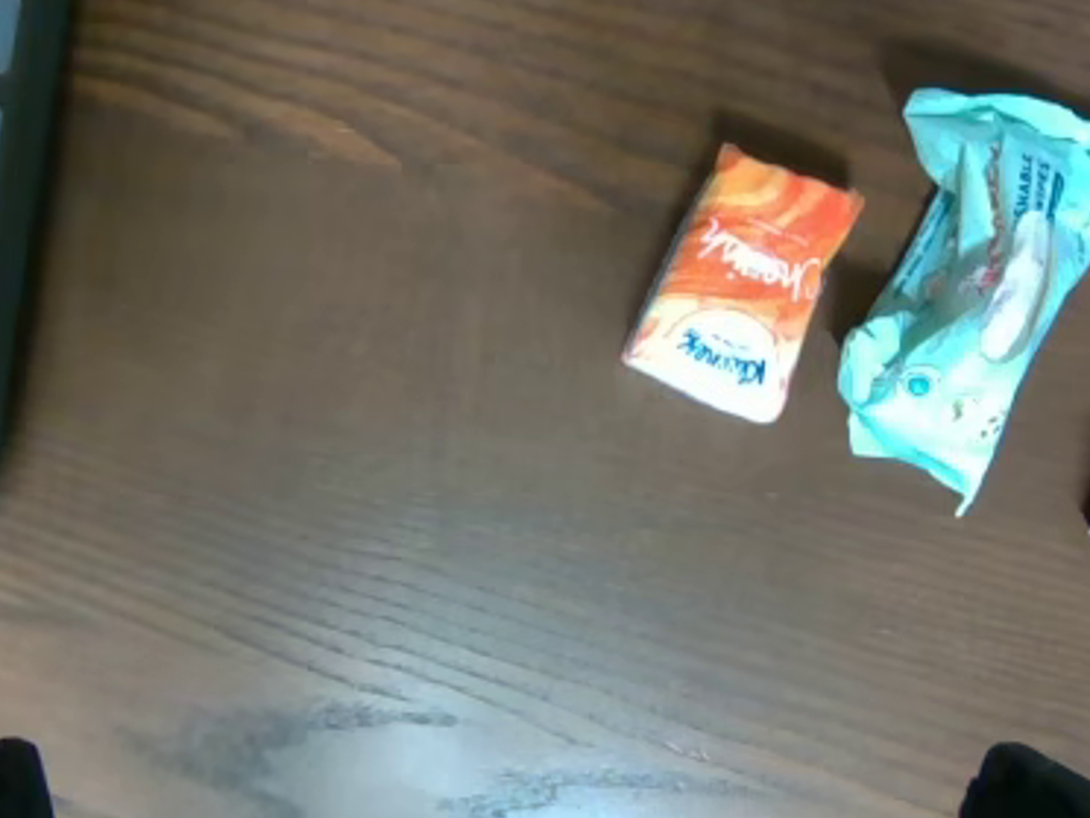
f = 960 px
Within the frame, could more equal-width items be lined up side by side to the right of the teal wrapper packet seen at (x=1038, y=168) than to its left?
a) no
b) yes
a
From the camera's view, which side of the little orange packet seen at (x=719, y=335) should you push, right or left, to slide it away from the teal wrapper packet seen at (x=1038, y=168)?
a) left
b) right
b
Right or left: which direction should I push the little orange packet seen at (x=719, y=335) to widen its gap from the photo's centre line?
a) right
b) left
a
